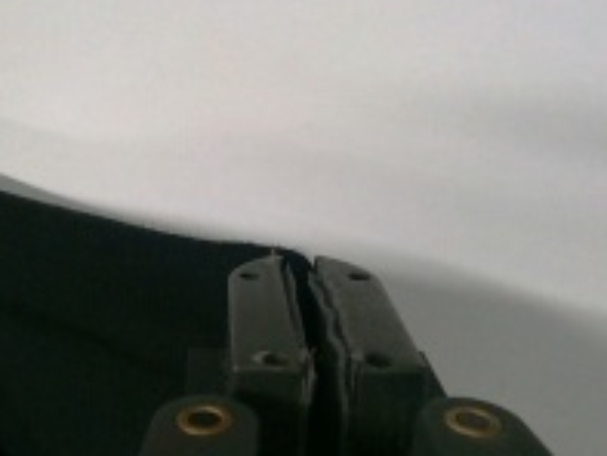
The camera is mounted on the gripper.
What's farther from the viewpoint: the spot at pixel (93, 337) or the spot at pixel (297, 383)? Reply in plain English. The spot at pixel (93, 337) sits farther back.
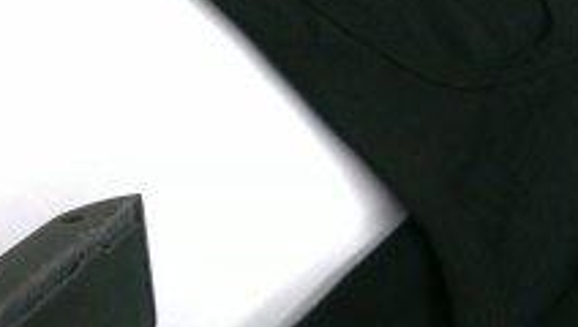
What's farther from the viewpoint: the spot at pixel (47, 282) or the spot at pixel (44, 121)? Reply in plain English. The spot at pixel (44, 121) sits farther back.
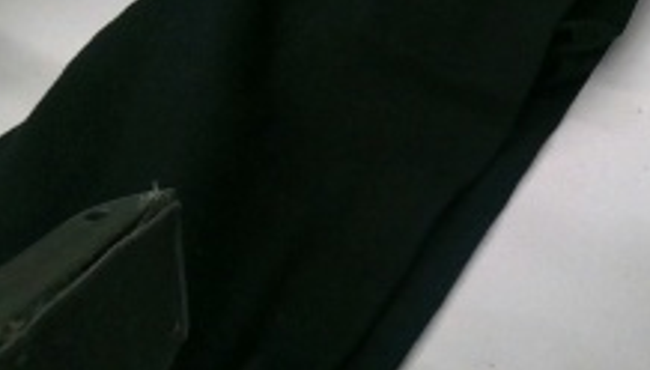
What's farther from the viewpoint: the spot at pixel (165, 252) or the spot at pixel (317, 96)? Reply in plain English. The spot at pixel (317, 96) sits farther back.
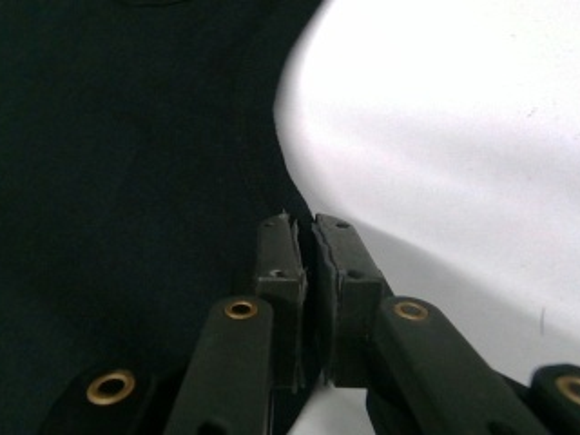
What's farther from the viewpoint: the spot at pixel (8, 352) or the spot at pixel (4, 227)? Reply in plain English. The spot at pixel (4, 227) sits farther back.
